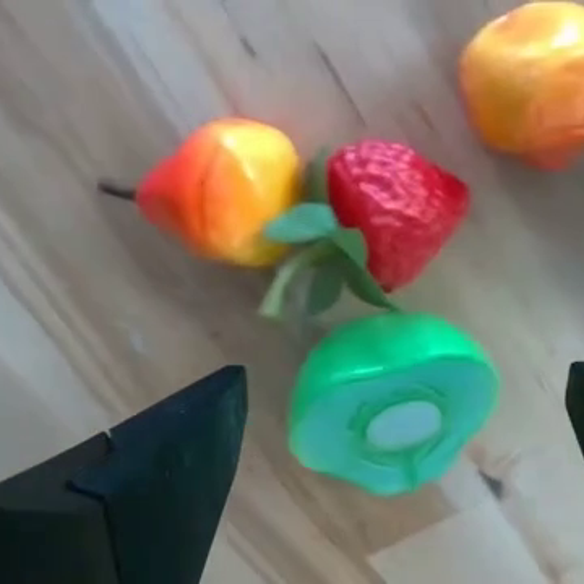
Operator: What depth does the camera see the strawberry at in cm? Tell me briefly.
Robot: 10.0 cm from the camera.
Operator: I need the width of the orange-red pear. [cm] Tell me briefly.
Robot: Just about 2.9 cm.
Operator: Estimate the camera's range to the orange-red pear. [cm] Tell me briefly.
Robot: About 9.8 cm from the camera.
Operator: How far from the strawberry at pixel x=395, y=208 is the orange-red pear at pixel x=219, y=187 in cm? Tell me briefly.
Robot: Looks like 3.3 cm.
